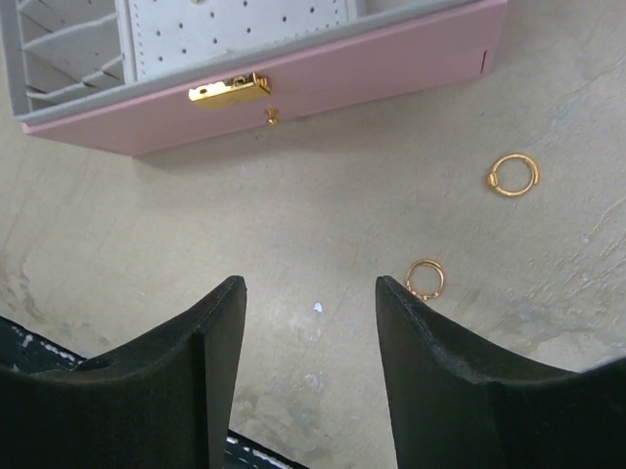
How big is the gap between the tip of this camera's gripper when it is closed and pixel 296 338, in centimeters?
11.6

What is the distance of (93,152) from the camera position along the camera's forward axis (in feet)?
0.982

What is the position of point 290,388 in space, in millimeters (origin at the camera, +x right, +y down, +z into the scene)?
(-14, 94, 257)

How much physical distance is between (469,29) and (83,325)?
30.4cm

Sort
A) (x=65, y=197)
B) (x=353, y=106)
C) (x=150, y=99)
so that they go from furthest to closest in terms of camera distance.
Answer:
1. (x=65, y=197)
2. (x=353, y=106)
3. (x=150, y=99)

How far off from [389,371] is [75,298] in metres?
0.269

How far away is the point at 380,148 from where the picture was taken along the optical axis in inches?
9.38

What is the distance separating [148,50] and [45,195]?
0.180 metres

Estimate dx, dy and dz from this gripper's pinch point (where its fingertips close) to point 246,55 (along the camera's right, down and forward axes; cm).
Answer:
(-2.6, -9.1, 2.5)

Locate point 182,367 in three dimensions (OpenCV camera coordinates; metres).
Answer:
(-0.024, 0.025, 0.078)

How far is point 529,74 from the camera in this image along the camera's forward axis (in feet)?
0.704

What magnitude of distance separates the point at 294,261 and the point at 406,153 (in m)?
0.089

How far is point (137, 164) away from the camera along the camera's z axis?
288 mm

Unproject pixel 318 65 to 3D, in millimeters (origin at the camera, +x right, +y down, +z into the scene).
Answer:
(2, -71, 180)

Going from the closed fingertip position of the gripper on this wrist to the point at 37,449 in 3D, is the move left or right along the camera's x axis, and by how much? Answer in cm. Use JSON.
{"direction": "left", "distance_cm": 2.7}

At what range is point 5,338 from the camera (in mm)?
325

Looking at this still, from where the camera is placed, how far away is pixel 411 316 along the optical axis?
0.103 metres

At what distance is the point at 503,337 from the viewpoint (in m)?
0.220

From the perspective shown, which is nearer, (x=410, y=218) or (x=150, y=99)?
(x=150, y=99)

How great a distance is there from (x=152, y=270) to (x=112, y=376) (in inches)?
9.40

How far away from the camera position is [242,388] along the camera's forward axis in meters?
0.267

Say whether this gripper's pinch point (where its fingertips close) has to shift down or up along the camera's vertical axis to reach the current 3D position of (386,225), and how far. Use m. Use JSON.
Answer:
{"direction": "up", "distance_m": 0.023}

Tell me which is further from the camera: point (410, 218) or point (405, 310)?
point (410, 218)

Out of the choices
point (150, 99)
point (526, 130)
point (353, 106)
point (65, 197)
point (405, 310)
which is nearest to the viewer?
point (405, 310)

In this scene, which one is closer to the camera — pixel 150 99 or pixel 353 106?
pixel 150 99

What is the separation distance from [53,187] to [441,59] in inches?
11.02

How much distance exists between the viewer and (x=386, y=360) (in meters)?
0.126
